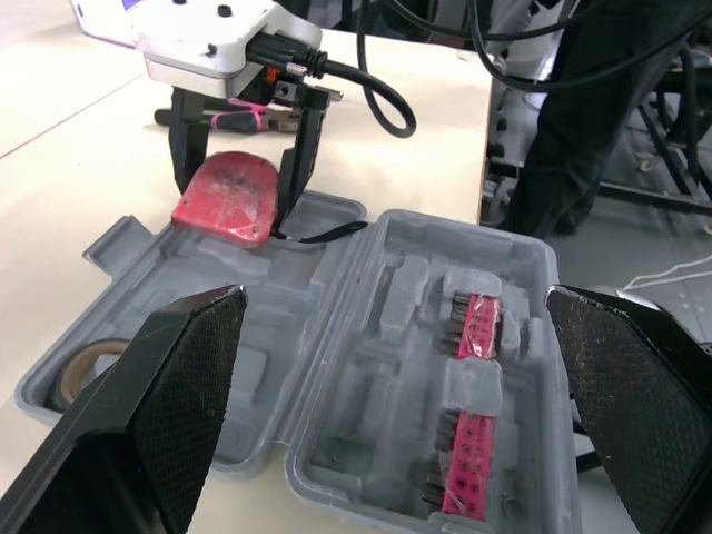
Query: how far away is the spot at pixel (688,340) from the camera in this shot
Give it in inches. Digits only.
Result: 2.6
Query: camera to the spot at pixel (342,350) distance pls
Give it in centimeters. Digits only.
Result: 23.0
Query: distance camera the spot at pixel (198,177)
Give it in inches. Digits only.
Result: 11.2
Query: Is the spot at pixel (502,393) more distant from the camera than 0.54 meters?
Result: no
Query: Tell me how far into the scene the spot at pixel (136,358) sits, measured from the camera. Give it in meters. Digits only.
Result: 0.064
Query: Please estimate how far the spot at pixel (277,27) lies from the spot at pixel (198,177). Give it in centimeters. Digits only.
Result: 11.8
